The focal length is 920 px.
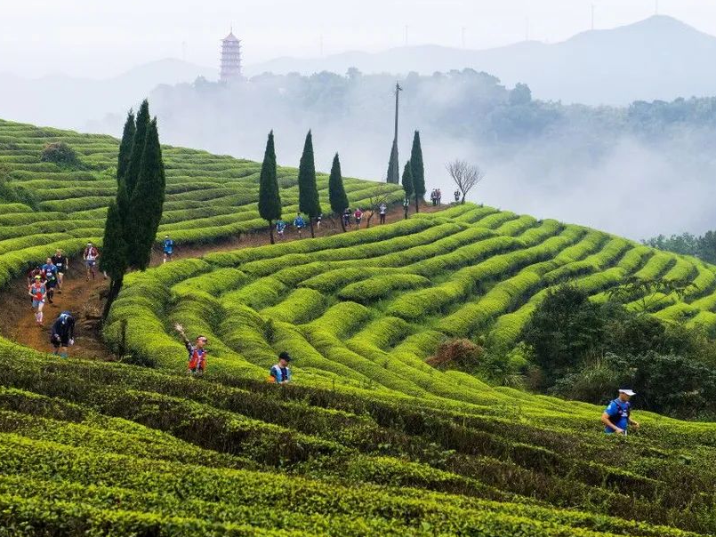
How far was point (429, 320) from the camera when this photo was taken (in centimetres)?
4903

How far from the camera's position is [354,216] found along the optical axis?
76256 mm

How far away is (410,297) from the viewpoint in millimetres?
50161

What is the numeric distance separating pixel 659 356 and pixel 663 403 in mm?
1888

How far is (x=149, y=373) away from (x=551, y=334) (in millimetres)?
25762

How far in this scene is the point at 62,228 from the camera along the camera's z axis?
51214 millimetres

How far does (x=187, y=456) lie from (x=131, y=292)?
81.9ft

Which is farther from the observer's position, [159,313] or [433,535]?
[159,313]

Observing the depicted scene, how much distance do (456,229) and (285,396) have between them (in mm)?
53720

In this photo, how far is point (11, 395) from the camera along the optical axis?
17.5 meters

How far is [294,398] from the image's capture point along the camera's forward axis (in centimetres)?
1963

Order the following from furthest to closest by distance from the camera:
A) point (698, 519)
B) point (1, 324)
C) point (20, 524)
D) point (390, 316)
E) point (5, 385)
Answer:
point (390, 316) > point (1, 324) > point (5, 385) > point (698, 519) > point (20, 524)

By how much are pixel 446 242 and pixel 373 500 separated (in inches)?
2105

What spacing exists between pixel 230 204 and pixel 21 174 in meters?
15.5

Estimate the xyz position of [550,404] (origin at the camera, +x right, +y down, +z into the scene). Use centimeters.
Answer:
(647, 460, 3101)

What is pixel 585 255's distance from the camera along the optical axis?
74.1m

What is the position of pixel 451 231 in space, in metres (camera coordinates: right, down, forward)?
(7.24, -2.86, 71.17)

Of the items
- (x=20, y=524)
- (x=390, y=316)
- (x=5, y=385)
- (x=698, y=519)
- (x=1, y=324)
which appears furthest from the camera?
(x=390, y=316)

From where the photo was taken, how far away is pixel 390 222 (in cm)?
7902

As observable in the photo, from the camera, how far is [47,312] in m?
37.7

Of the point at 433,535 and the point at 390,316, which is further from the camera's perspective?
the point at 390,316

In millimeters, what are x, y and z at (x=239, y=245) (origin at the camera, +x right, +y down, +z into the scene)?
(-7750, -1487, 60122)
